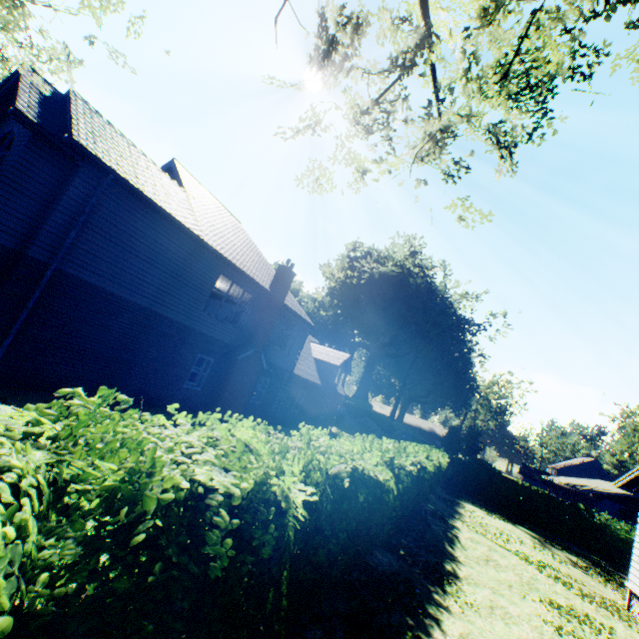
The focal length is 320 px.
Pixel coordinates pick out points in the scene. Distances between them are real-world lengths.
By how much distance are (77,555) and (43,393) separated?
947 cm

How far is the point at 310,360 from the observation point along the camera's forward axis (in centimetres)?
2653

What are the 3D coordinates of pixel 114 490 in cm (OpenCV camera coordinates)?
(-130, 108, 202)

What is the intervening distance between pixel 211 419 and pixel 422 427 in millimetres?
75831

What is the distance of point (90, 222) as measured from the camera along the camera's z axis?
9914 mm

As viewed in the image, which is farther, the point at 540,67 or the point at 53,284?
the point at 53,284

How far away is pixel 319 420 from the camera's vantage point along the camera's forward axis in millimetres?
26922

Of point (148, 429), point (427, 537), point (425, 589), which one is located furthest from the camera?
point (427, 537)

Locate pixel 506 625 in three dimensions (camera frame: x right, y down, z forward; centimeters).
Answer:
(441, 721, 753)

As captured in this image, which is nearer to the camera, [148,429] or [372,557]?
[148,429]

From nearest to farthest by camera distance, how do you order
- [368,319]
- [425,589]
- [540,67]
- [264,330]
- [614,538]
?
[540,67] → [425,589] → [264,330] → [614,538] → [368,319]

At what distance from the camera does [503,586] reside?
9.88 metres

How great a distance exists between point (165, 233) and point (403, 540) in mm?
13535

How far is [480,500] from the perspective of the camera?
78.5 feet

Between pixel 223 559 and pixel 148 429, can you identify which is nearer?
pixel 223 559

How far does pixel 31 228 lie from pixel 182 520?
35.3 feet

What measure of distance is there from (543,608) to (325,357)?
20.2 meters

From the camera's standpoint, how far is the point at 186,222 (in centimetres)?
1262

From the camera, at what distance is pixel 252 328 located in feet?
56.2

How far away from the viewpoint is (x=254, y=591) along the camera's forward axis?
3.99m

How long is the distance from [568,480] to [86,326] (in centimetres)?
4877

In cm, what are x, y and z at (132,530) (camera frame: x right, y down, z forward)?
(-131, 148, 223)

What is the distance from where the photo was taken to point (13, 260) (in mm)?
9023
